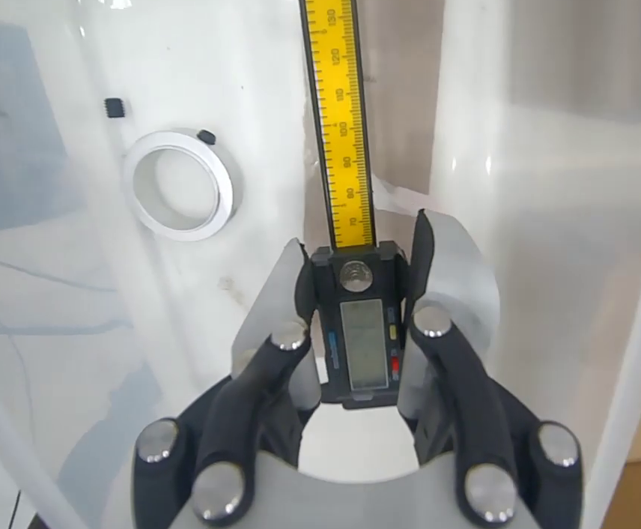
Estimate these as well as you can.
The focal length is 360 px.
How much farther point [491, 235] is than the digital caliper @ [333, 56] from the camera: 0.076 metres.
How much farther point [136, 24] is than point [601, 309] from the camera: 0.049 metres.
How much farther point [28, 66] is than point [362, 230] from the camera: 0.040 metres.
